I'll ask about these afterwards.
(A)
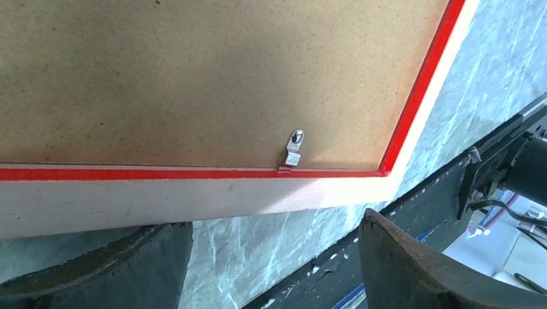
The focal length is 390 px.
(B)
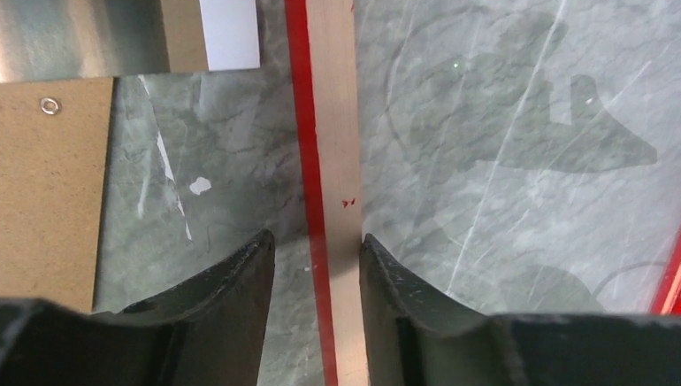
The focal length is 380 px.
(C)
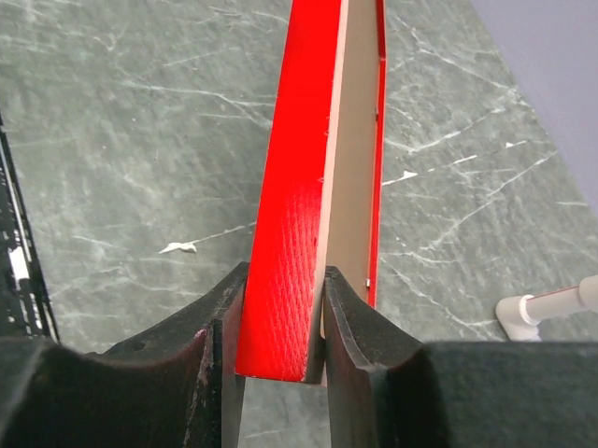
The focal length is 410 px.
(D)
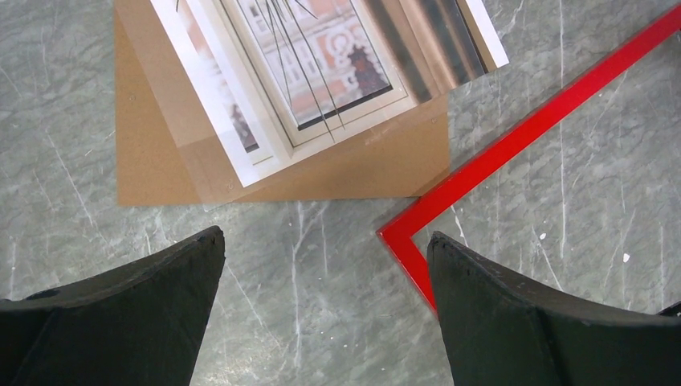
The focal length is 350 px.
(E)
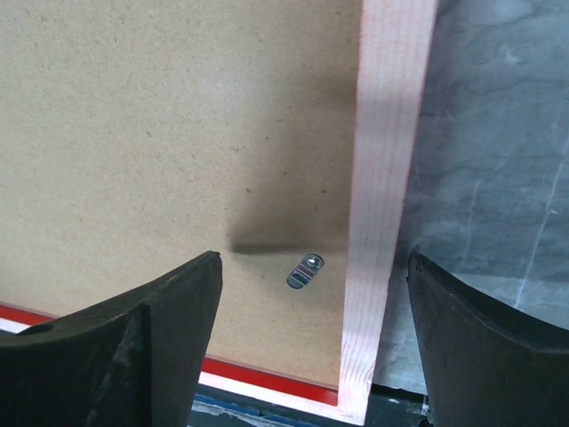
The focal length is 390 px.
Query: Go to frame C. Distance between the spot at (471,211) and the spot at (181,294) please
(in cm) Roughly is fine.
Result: That's roughly 38 centimeters.
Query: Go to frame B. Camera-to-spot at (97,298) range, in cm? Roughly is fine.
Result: 13 centimeters from the camera.
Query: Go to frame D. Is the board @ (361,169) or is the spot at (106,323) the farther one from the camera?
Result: The board @ (361,169) is farther.
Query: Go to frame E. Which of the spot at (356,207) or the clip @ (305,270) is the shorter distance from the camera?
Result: Looks like the spot at (356,207).
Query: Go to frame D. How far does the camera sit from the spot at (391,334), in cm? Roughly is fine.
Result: The depth is 33 centimeters.
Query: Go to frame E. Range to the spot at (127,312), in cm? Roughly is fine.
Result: It's about 9 centimeters away.
